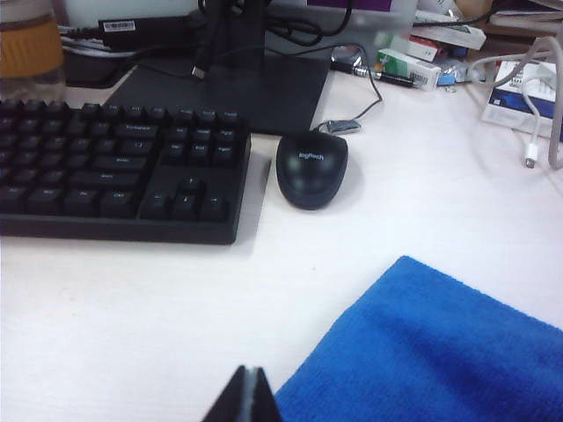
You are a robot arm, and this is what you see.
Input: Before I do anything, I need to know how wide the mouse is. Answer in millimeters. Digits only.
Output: 57
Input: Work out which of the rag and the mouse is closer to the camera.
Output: rag
